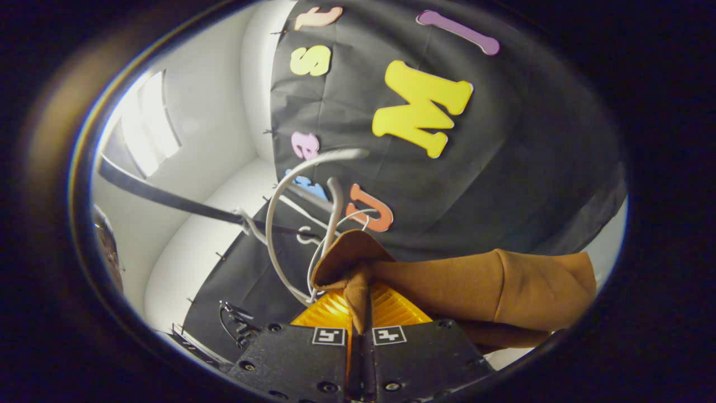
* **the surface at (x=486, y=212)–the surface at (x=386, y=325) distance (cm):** 70.3
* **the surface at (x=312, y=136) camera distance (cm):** 85.9
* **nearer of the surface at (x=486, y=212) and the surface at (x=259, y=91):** surface at (x=486, y=212)
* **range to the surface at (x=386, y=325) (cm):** 7.6
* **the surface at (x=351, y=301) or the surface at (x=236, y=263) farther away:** surface at (x=236, y=263)
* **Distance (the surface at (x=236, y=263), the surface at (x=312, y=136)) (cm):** 144.0
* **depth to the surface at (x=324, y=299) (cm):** 10.7
